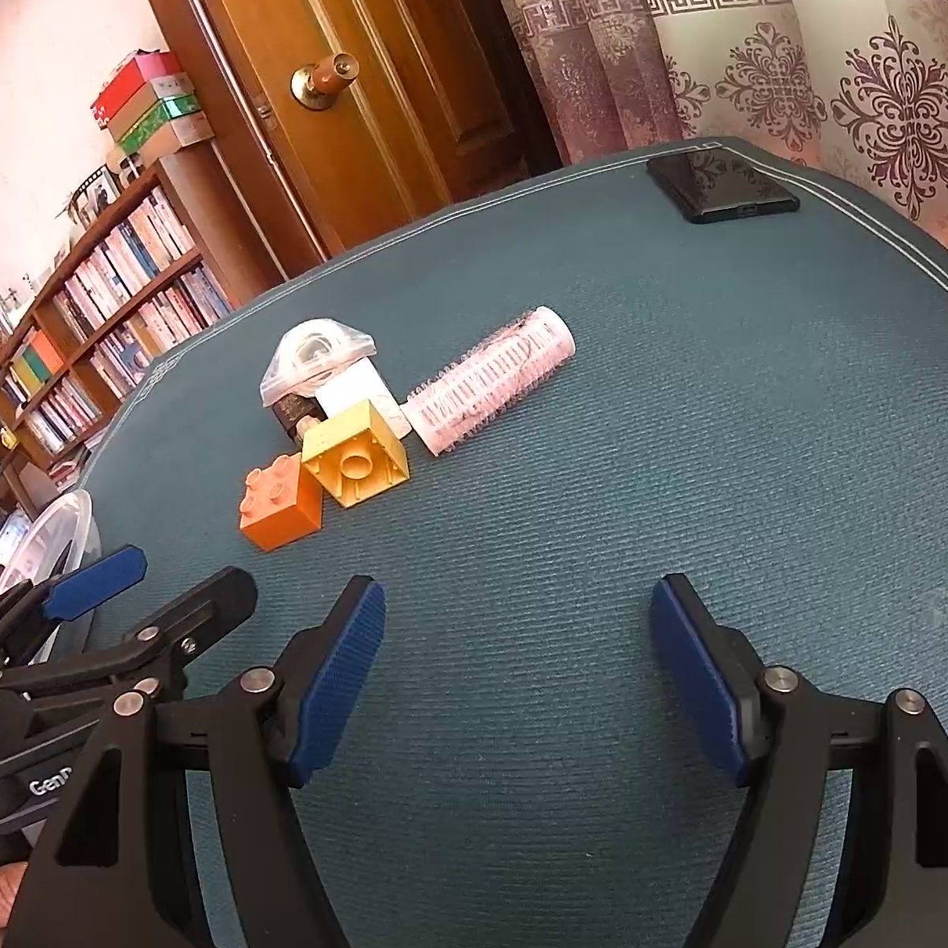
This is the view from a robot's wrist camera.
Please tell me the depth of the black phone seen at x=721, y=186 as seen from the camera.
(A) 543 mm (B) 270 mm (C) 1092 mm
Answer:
B
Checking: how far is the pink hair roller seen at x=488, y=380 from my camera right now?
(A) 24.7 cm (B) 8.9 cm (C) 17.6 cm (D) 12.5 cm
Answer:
C
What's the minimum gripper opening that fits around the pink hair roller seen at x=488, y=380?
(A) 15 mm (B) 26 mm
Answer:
B
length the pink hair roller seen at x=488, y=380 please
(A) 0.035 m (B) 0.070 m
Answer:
B
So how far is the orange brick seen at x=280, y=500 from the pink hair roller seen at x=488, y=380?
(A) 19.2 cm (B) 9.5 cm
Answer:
B
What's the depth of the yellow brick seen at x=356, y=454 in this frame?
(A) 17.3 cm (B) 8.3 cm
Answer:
A
